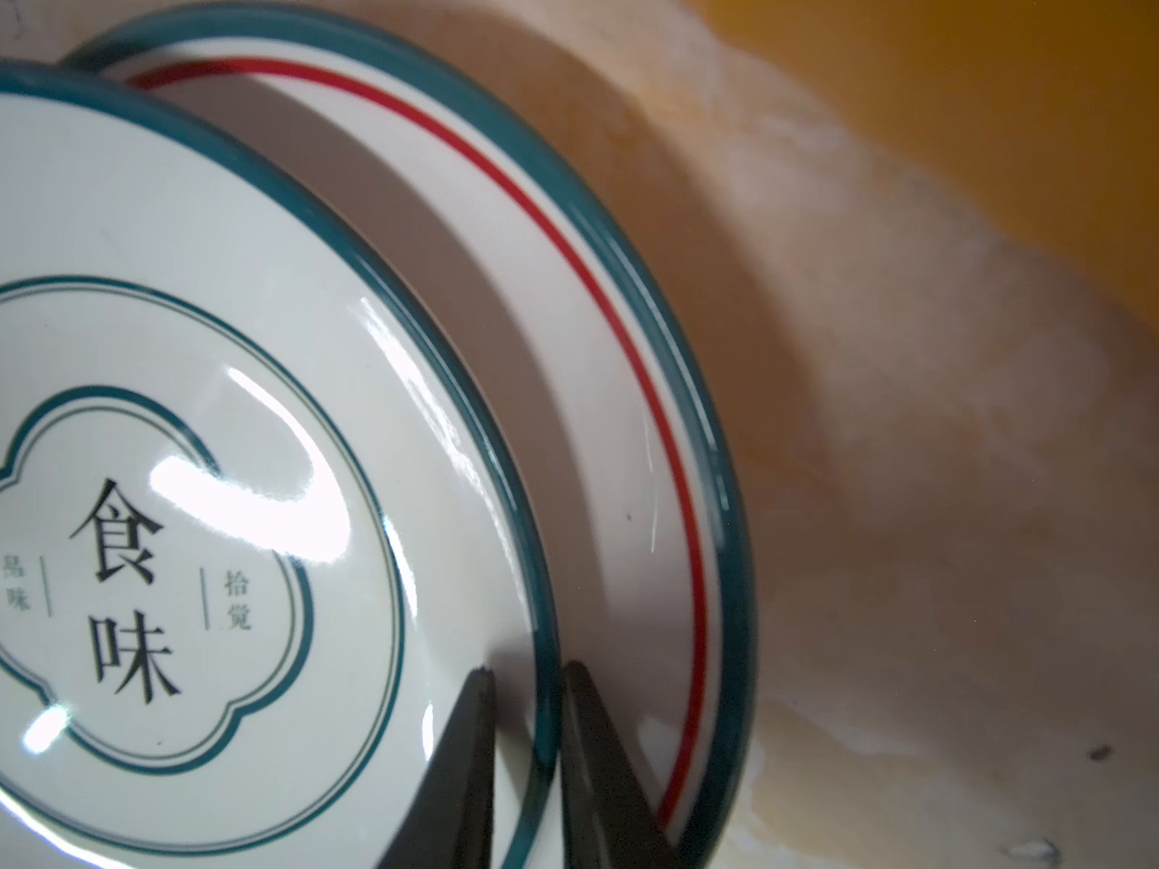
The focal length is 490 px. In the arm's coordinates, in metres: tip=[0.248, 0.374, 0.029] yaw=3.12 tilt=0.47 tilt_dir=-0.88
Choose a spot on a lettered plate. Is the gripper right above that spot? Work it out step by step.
Lettered plate: pixel (199, 563)
Where the gripper would land: (521, 691)
Gap right in the image ≈ -0.072 m
Gap up in the image ≈ 0.017 m
Image right, in the arm's axes = (cos(yaw), sin(yaw)) = (cos(3.12), sin(3.12)) = (-1.000, 0.022)
Image up, in the arm's axes = (-sin(yaw), cos(yaw)) = (-0.022, -1.000)
Move = gap right × image right + gap up × image up = -0.072 × (-1.000, 0.022) + 0.017 × (-0.022, -1.000) = (0.072, -0.019) m
New position = tip + move = (0.248, 0.374) + (0.072, -0.019) = (0.320, 0.355) m
Length of the move = √(0.072² + (-0.019)²) = 0.074 m
Lined up (within 0.02 m)? 0.074 ≥ 0.02, so no
